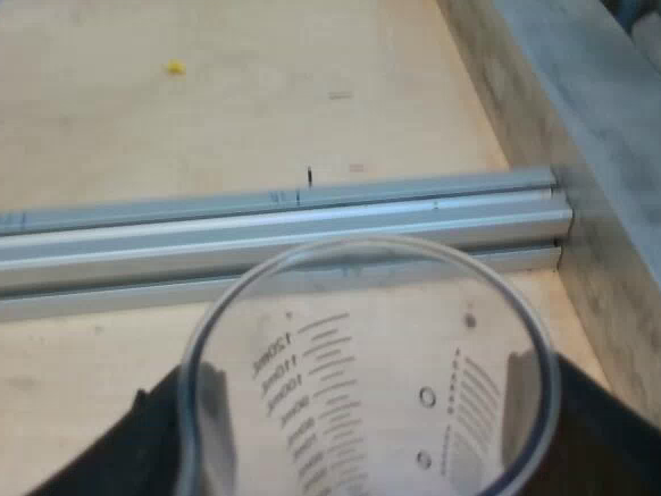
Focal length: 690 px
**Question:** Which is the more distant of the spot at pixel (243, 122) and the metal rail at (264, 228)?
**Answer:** spot at pixel (243, 122)

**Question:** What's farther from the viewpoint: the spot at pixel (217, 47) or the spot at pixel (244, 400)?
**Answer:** spot at pixel (217, 47)

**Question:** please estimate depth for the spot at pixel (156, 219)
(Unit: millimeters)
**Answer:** 249

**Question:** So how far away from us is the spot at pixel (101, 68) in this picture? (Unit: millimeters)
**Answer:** 380

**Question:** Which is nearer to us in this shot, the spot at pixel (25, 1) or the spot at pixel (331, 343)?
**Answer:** spot at pixel (331, 343)

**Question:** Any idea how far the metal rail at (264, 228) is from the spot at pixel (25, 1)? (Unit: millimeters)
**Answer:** 295

